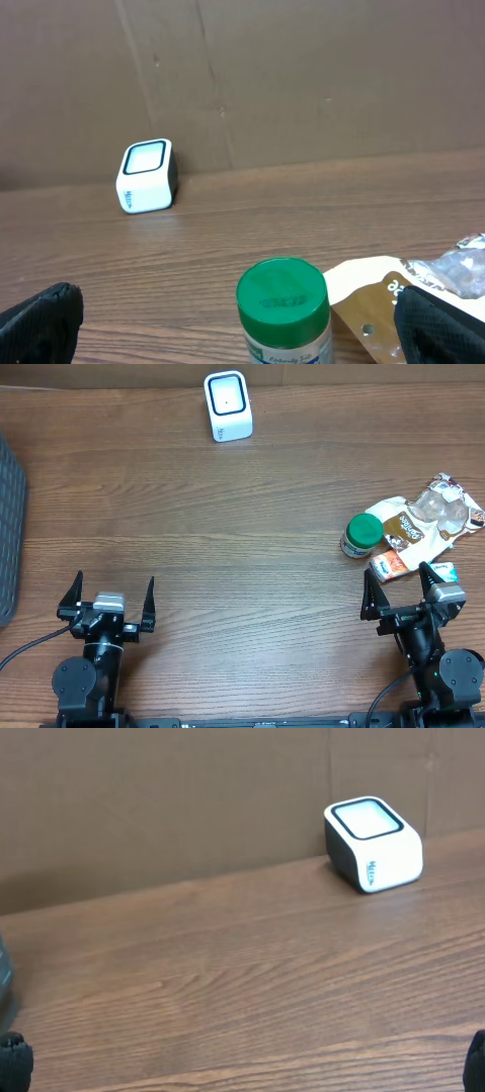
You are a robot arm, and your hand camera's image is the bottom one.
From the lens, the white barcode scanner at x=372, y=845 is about 47.0 cm away.
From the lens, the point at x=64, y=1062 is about 32.6 cm away.
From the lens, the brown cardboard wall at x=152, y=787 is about 57.0 cm away.
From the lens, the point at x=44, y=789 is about 56.4 cm away.
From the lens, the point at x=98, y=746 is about 53.9 cm away.
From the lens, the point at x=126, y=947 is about 47.5 cm away.
